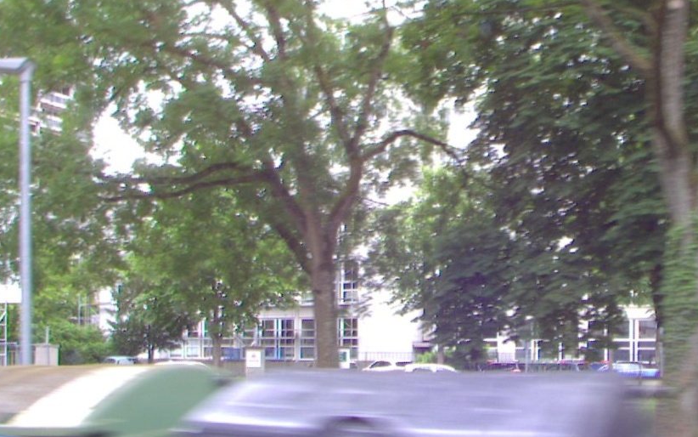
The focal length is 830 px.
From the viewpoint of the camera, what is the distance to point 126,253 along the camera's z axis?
21.2m

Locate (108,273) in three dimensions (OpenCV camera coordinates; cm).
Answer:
(-569, 132, 2097)

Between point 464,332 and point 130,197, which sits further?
point 464,332

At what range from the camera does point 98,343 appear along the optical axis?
57.7m

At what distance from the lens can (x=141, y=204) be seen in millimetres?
17828

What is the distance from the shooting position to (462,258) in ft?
60.5

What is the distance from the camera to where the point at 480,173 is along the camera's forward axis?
74.3ft

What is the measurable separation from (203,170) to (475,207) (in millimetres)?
9439

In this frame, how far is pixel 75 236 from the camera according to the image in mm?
16679

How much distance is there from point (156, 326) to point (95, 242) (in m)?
37.4

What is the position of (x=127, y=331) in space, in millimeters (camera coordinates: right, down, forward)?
(-14284, 7233, 56521)

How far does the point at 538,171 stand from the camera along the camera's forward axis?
1684 centimetres

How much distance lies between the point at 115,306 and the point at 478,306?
5398 centimetres

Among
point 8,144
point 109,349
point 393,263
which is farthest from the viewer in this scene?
point 109,349

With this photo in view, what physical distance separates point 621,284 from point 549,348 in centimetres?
235

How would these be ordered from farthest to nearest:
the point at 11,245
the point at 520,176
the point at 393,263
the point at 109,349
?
the point at 109,349 → the point at 393,263 → the point at 520,176 → the point at 11,245

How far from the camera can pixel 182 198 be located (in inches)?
728

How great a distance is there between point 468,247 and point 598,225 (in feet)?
10.8

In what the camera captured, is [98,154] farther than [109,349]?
No

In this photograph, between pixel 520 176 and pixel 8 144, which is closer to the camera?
pixel 8 144

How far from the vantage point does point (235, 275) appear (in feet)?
77.2

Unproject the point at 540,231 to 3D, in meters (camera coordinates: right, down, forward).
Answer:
(4.32, 0.27, 18.53)

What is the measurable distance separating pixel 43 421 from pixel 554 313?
15.0 meters
